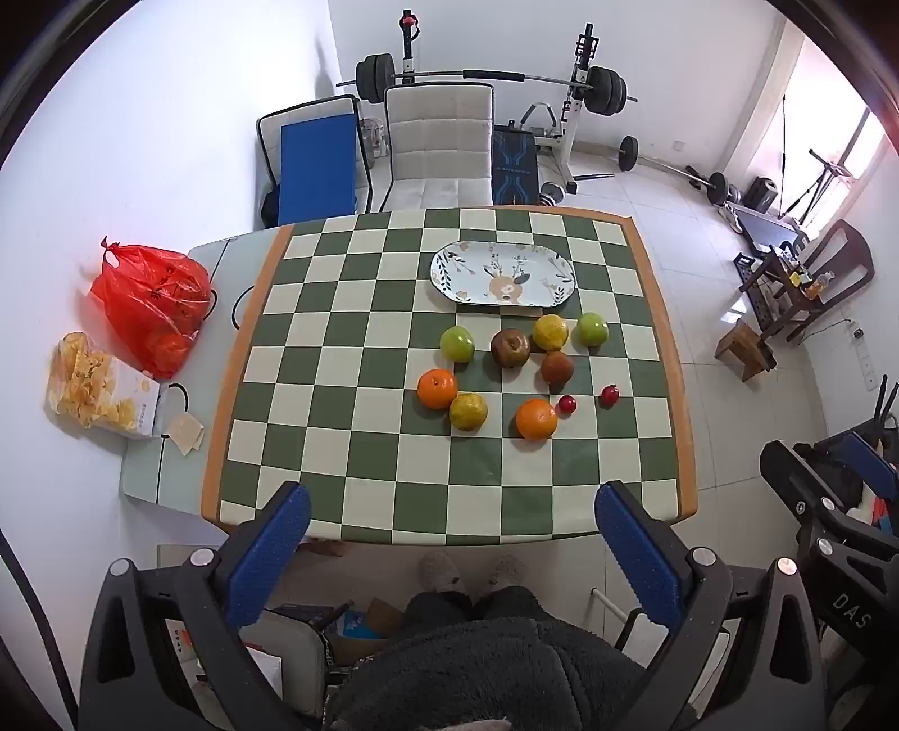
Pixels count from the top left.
Operator: Quick check: how far is the oval plate located at x=450, y=265 from the yellow lemon located at x=549, y=332?
(A) 0.146 metres (B) 0.245 metres
Robot: (B)
Operator: Planning a pinch grasp: is the yellow-green citrus located at x=467, y=411 narrower than the 0.03 metres finger gap?
(A) No (B) Yes
Robot: (A)
Operator: Determine the distance from the yellow-green citrus located at x=467, y=411 to the checkered counter located at x=349, y=450.
(A) 0.376 metres (B) 0.198 metres
Robot: (B)
